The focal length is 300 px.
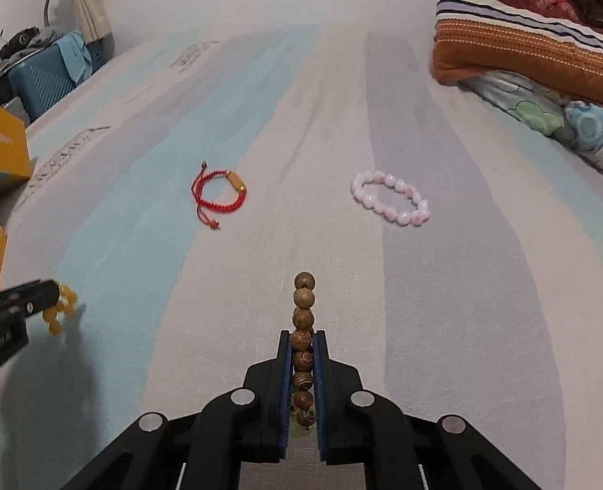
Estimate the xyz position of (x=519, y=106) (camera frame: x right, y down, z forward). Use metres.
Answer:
(0.519, -0.349, 0.508)

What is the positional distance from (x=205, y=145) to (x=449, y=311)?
0.334 meters

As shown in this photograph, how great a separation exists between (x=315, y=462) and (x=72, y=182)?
0.435 m

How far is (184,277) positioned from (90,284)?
9.4 cm

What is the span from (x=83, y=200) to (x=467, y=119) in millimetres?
633

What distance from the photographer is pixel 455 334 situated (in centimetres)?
17.5

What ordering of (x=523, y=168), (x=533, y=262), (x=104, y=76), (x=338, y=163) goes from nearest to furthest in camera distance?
(x=533, y=262), (x=338, y=163), (x=523, y=168), (x=104, y=76)

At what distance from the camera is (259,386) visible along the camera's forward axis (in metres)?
0.080

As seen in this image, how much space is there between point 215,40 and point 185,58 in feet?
0.543

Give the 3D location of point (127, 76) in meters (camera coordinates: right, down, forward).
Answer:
(-0.537, -0.539, 0.692)

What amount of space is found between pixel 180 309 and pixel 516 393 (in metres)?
0.243

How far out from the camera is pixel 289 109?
0.434 metres

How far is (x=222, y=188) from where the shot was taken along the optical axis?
28.3cm

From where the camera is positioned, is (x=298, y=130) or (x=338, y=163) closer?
(x=338, y=163)

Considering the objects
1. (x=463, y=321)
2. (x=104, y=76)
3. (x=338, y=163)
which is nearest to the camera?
(x=463, y=321)

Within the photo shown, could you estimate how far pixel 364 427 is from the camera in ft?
0.211

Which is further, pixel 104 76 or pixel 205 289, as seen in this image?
pixel 104 76

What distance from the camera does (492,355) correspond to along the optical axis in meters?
0.163

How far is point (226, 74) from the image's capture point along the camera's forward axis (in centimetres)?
59.3

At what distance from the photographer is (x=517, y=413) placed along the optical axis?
13.3cm

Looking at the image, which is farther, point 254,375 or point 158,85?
point 158,85

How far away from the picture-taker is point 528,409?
0.133 m

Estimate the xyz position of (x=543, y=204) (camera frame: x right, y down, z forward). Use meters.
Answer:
(0.314, -0.060, 0.286)
